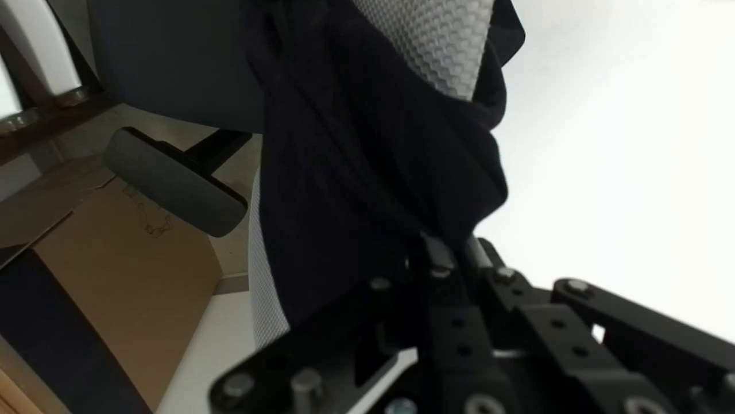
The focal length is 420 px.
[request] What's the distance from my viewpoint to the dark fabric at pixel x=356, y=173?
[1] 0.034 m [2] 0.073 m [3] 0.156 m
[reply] [3] 0.156 m
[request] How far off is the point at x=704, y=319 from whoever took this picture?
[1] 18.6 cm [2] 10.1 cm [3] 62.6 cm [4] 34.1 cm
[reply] [3] 62.6 cm
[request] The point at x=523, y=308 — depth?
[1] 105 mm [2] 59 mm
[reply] [1] 105 mm
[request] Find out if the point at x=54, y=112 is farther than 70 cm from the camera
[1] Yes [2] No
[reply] [1] Yes
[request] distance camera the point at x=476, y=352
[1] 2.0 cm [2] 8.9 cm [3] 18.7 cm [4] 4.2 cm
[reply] [2] 8.9 cm
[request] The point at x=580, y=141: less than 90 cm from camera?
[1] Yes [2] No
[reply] [1] Yes
